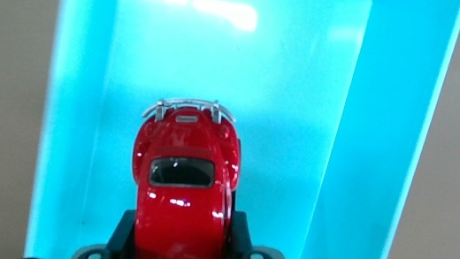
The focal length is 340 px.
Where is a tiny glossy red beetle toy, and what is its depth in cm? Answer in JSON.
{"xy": [186, 199], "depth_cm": 12.8}
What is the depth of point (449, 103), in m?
0.330
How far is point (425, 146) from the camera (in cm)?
33.5
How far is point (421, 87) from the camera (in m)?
0.234
